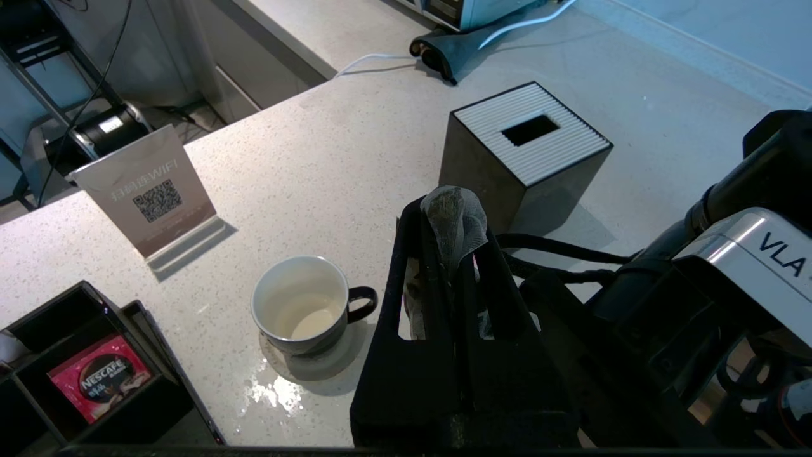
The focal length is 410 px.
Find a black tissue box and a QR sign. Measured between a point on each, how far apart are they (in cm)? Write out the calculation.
Black tissue box: pixel (526, 150), depth ≈ 43.6 cm
QR sign: pixel (153, 196), depth ≈ 45.3 cm
Difference across the image ≈ 40.9 cm
Depth difference = 45.3 - 43.6 = 1.7 cm
Total distance = sqrt(difference across the image^2 + depth difference^2) = sqrt(40.9^2 + 1.7^2) = 40.9 cm
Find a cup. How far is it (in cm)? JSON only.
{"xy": [303, 305], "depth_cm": 43.9}
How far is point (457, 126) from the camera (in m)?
0.460
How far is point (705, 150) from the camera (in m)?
0.693
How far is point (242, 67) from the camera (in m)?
1.149
